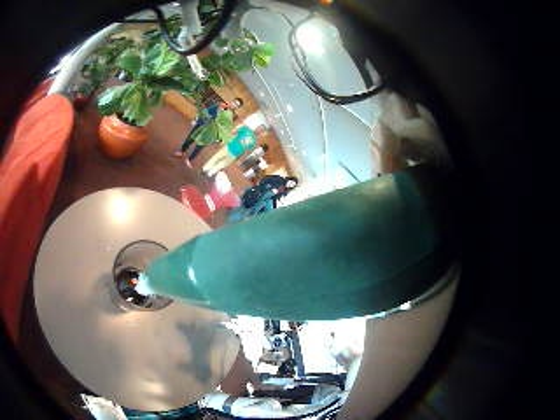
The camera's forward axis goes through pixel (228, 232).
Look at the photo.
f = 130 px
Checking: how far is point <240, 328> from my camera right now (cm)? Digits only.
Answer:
30
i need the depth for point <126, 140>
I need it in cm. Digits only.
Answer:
96
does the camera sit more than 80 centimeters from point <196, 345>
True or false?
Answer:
False
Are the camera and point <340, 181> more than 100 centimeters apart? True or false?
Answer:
True
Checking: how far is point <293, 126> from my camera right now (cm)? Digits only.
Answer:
349
